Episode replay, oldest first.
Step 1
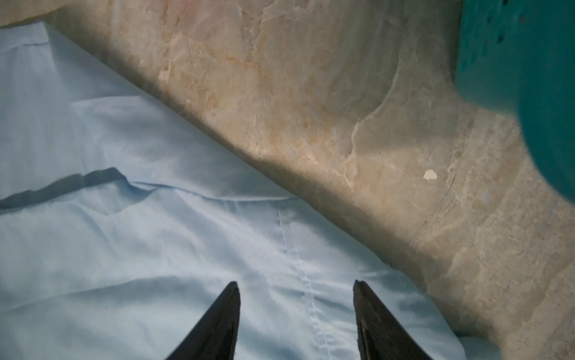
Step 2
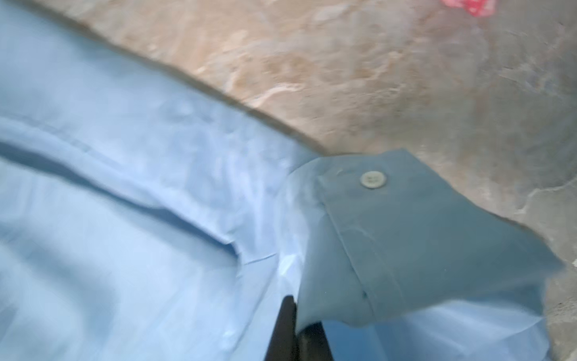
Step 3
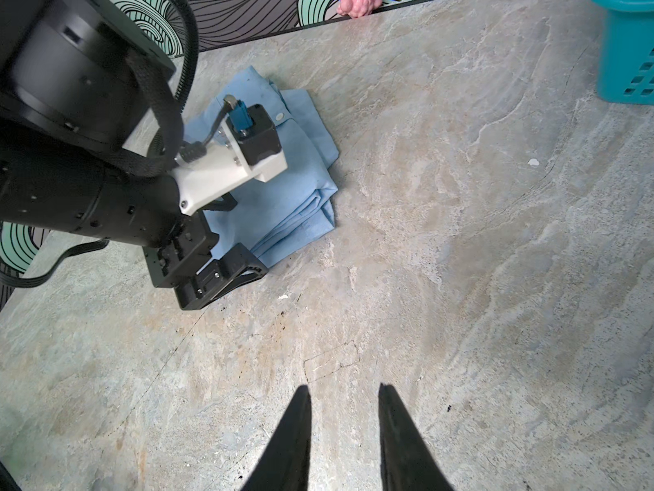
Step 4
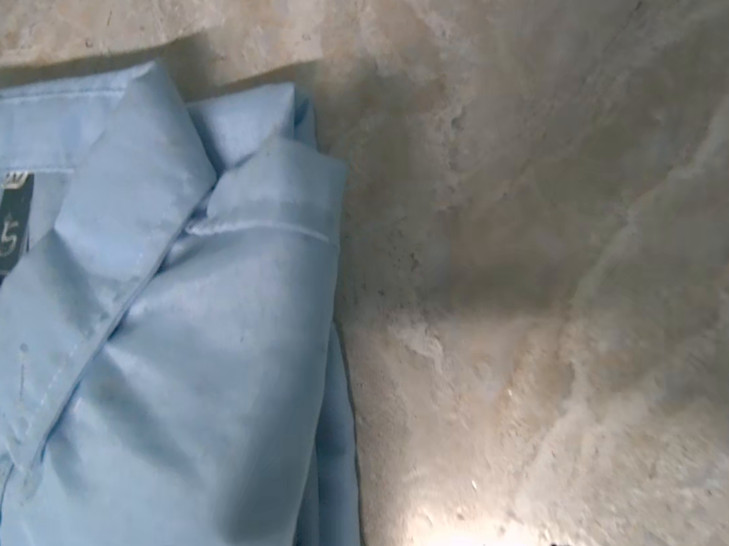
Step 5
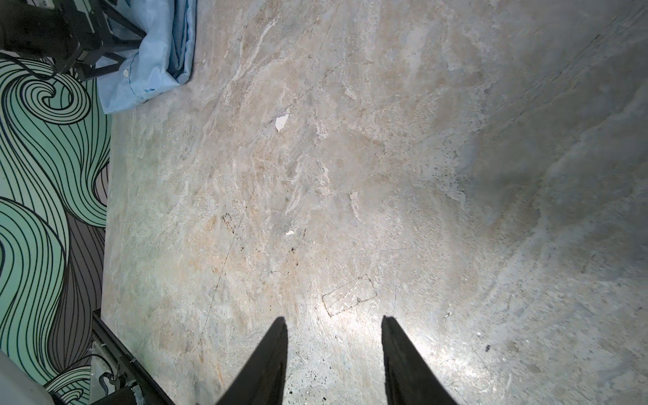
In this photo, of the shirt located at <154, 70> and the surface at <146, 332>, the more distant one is the surface at <146, 332>.
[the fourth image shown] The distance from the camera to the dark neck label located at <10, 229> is 7.0 inches.
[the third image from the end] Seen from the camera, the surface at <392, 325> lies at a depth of 9.6 inches.
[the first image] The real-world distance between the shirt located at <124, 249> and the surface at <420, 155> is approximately 10.6 inches.
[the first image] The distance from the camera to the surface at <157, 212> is 6.7 inches.
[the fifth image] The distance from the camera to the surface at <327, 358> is 8.3 inches.
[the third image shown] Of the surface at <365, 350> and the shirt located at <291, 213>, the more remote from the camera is the shirt located at <291, 213>.
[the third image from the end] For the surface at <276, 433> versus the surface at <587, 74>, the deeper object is the surface at <587, 74>.
